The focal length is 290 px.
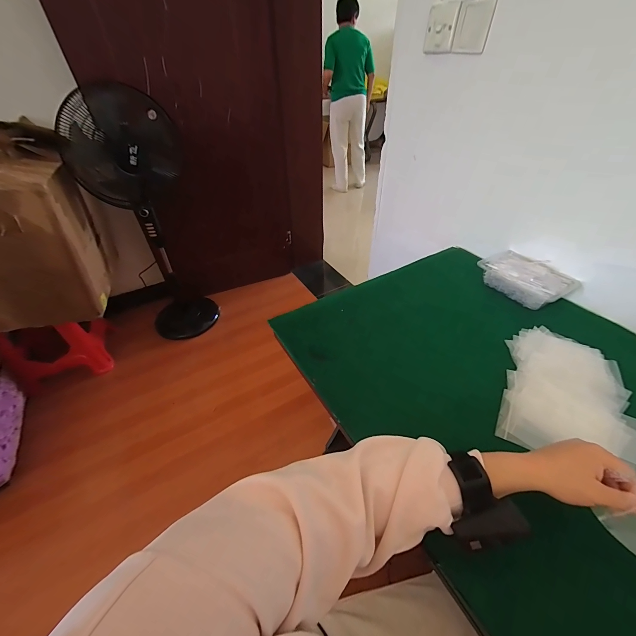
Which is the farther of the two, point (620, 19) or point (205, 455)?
point (205, 455)

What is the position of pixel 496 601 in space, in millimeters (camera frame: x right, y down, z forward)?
(273, 436, 448)

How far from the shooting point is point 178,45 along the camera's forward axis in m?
1.114

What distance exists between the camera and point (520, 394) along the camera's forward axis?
473 millimetres

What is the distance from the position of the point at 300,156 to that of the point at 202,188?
0.617 m

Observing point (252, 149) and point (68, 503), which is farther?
point (252, 149)

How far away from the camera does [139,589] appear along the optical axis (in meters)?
0.175

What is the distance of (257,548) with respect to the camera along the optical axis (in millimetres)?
230

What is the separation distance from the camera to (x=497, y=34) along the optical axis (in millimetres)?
683

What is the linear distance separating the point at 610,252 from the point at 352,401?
28.14 inches

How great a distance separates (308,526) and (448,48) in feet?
3.207

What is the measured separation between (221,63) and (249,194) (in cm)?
56.3

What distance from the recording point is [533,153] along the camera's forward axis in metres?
0.749

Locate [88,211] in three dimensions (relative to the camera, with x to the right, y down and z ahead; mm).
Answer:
(-880, -409, 1119)

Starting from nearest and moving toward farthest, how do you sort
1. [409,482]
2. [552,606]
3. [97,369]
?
1. [409,482]
2. [552,606]
3. [97,369]

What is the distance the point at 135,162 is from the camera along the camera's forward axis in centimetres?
104.7

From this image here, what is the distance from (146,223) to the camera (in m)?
1.269

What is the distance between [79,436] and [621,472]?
1.604 meters

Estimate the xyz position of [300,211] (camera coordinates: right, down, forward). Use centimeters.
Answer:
(-10.9, -67.8, 185.6)

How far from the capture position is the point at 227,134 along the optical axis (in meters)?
1.394

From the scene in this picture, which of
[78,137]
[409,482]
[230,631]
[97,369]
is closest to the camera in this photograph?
[230,631]

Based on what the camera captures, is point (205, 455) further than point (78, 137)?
Yes

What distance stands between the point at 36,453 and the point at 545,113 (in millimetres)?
2007
